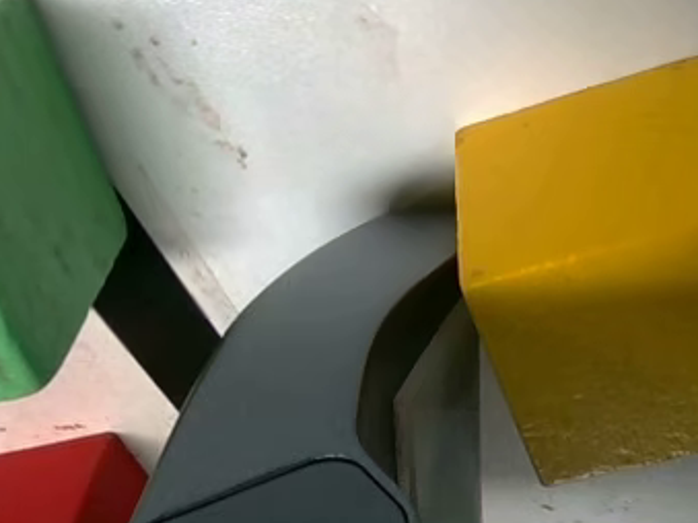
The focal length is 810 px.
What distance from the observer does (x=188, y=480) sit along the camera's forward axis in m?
0.077

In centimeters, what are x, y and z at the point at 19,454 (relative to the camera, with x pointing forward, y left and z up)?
(17.2, 6.7, -4.0)

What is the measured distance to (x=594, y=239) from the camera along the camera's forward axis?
8.8cm

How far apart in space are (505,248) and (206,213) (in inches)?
2.29

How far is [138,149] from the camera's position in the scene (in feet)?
0.419

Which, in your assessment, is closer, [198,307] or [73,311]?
[73,311]

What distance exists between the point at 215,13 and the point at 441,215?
0.041 meters

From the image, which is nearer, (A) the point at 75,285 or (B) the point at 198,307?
(A) the point at 75,285

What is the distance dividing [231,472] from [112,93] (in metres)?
0.067

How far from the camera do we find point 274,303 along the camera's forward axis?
9.8 centimetres

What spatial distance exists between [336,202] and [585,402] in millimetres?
53

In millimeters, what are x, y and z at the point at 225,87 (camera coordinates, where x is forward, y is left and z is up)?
(120, 17, 25)

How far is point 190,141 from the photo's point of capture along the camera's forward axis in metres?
0.126

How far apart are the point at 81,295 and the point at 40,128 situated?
0.077 feet

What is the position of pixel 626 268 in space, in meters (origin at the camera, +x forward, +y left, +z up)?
(0.086, -0.031, -0.001)

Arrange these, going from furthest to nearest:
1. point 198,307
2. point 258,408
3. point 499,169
point 198,307, point 499,169, point 258,408

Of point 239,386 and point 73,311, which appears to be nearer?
point 239,386

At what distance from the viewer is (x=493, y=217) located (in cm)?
9.8

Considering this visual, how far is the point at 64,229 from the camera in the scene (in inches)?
4.65

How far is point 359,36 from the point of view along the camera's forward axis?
0.114 m

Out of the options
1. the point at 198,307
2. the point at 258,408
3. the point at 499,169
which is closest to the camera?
the point at 258,408

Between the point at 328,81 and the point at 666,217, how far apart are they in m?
0.054

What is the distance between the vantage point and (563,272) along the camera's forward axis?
8.8 centimetres
